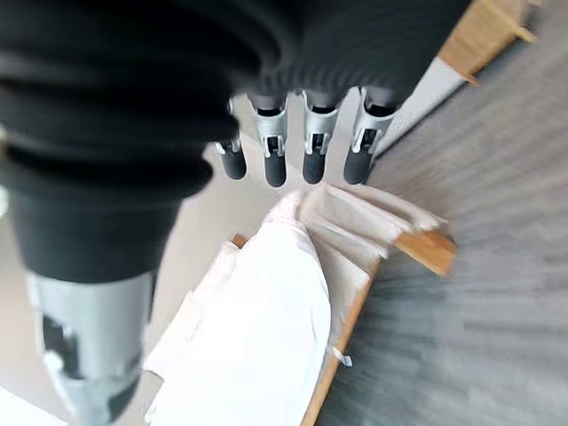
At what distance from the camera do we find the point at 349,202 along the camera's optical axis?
2.938 feet

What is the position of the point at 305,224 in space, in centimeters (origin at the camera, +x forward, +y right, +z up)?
(86.2, 10.8, 0.5)

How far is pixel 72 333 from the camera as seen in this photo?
0.07 m

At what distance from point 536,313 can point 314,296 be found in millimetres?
495

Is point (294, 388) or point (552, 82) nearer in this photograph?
point (294, 388)

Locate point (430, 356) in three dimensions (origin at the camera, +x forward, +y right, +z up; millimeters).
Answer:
(824, 469, -380)

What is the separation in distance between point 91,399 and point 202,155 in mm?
70

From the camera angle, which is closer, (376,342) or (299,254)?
(299,254)

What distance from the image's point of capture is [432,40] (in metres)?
0.07

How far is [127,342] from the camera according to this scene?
0.07 meters

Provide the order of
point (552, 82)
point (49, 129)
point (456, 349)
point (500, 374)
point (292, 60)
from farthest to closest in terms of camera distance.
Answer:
point (552, 82) > point (456, 349) > point (500, 374) > point (292, 60) > point (49, 129)

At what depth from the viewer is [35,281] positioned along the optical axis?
0.06 m

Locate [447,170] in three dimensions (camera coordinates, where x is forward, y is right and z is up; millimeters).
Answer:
(1212, 763, 240)

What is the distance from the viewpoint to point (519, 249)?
0.74 metres

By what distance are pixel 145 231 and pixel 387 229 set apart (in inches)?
35.04

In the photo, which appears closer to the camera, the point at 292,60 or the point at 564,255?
the point at 292,60

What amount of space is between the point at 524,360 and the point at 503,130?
0.81 meters

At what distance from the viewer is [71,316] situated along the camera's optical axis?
0.214 feet

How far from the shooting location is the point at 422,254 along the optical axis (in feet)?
3.01

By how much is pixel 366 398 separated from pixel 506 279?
1.941 ft

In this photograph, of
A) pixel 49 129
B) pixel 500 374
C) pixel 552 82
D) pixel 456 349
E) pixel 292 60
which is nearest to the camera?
pixel 49 129

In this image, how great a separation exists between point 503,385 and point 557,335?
0.509ft

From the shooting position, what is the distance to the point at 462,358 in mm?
733
